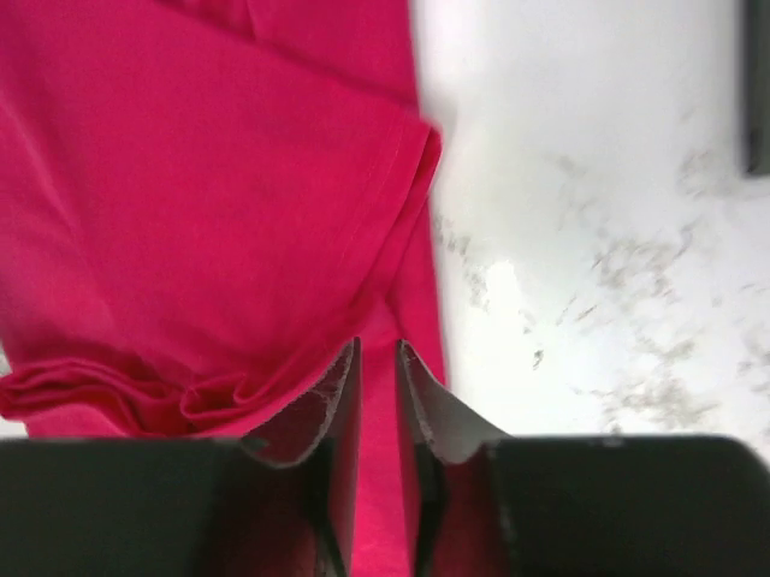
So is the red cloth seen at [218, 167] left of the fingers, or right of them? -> That's left.
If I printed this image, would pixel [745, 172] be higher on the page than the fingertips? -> Yes.
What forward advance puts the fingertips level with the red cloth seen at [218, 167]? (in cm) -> Roughly 9.1 centimeters ahead of the tips.
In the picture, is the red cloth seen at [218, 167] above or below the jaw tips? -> In the picture, the red cloth seen at [218, 167] is above the jaw tips.
